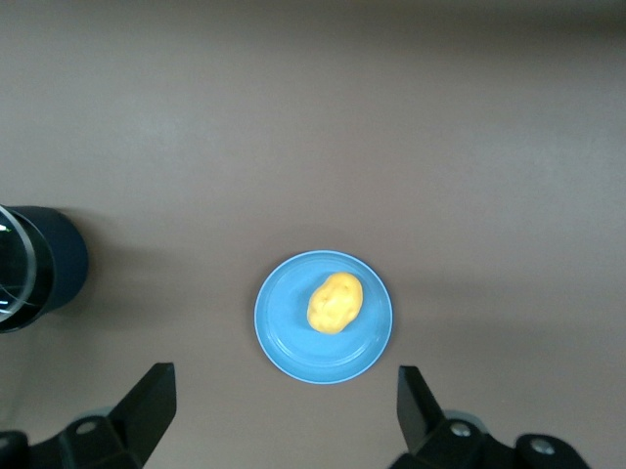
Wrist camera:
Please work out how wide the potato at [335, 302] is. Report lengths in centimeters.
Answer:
Roughly 6.3 cm.
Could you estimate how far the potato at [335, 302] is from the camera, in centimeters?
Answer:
Roughly 51.6 cm.
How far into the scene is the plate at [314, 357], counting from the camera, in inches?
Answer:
Roughly 22.4 in.
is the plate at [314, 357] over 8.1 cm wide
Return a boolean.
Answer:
True
